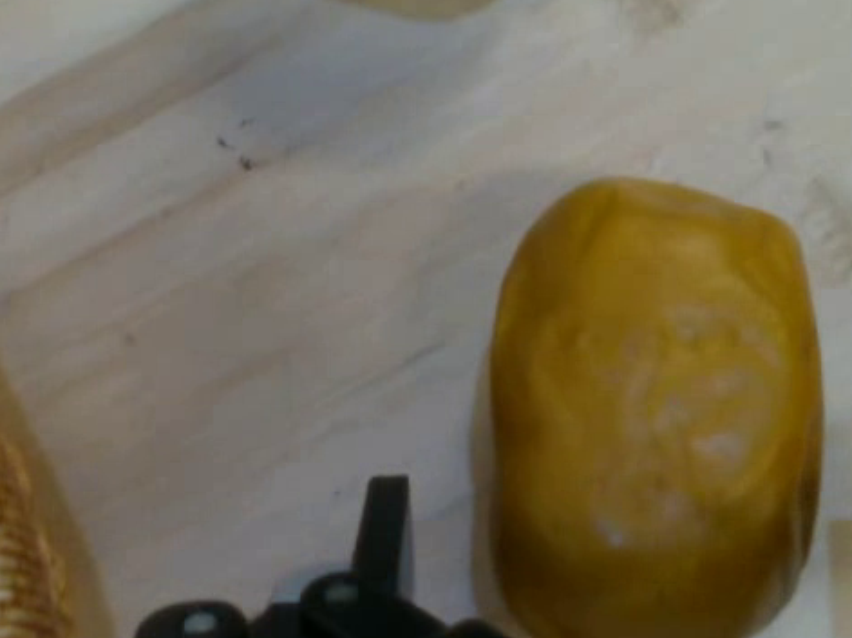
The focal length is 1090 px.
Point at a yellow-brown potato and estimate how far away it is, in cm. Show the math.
Location: (659, 385)
Edge pixels: (495, 429), (820, 425)
Span in the image = √((820 − 495)² + (429 − 425)²) = 325 px
Physical span ≈ 5.5 cm
Depth = focal length × physical span / span in the image = 1090 × 5.5 / 325 = 18.4 cm
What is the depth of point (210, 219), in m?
0.26
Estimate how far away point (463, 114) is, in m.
0.26
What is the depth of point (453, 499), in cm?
23.2
